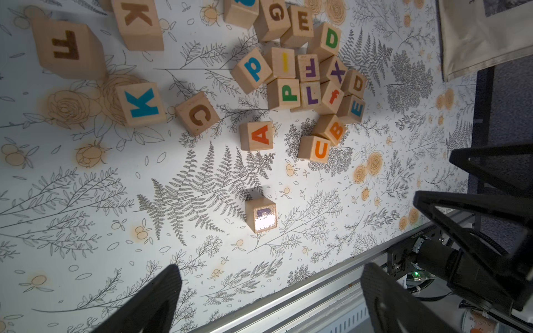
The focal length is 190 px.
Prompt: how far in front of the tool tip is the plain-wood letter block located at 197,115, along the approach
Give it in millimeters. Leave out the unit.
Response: 114

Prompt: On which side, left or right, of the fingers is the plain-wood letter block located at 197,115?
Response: left

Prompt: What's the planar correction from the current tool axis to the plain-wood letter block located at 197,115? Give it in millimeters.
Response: 67 to the left, 48 up

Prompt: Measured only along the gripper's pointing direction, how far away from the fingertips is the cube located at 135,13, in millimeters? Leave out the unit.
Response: 122

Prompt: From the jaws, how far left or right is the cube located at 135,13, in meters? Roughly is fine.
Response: 0.11 to the left

